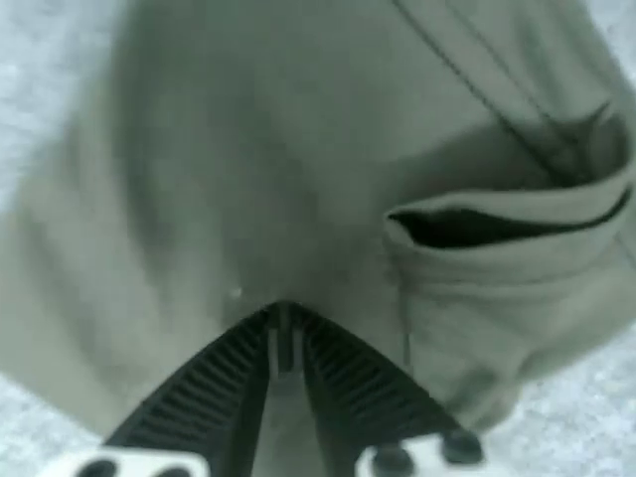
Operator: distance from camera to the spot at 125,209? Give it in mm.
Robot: 121 millimetres
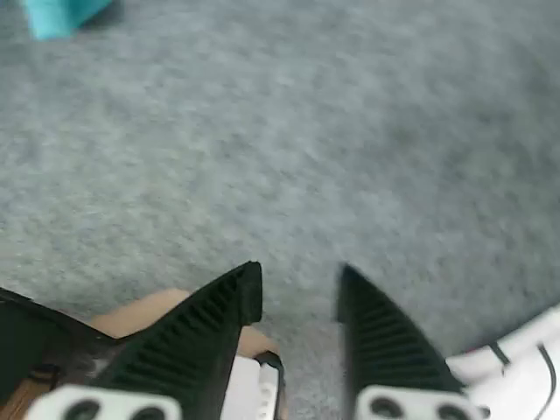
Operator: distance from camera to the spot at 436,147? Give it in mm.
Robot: 198 millimetres
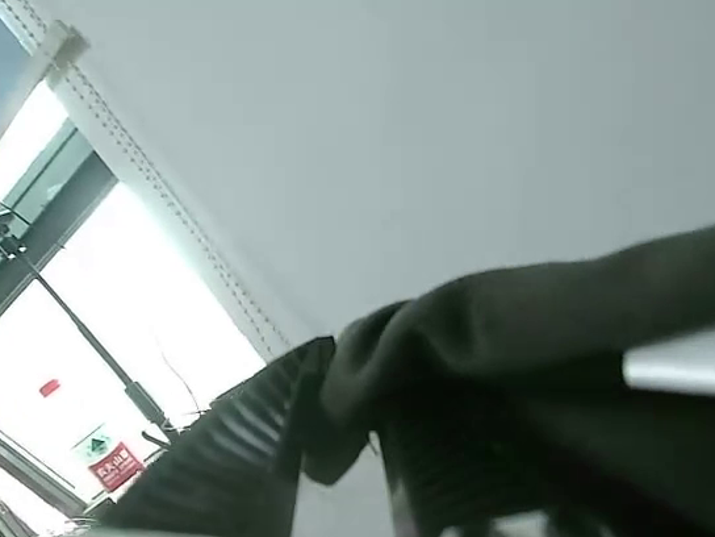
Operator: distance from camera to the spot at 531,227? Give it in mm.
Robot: 467 millimetres
